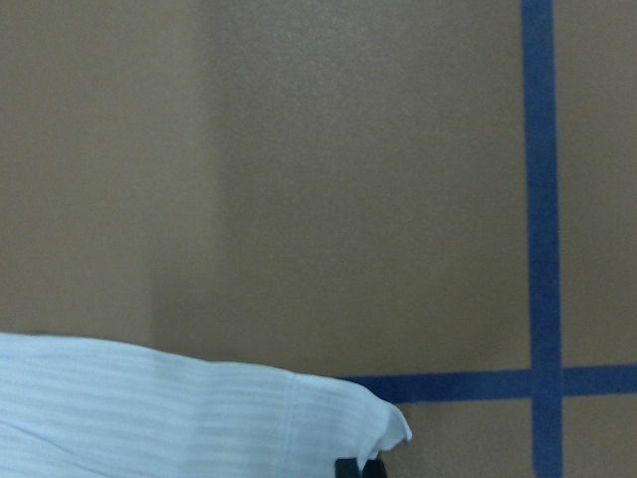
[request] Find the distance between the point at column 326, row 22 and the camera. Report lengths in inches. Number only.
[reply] 6
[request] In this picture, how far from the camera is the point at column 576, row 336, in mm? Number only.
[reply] 152
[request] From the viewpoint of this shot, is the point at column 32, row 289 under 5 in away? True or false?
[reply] false
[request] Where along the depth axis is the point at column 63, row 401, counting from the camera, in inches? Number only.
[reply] 6
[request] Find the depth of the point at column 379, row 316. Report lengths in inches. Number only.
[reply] 6
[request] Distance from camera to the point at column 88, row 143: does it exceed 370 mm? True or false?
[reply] false
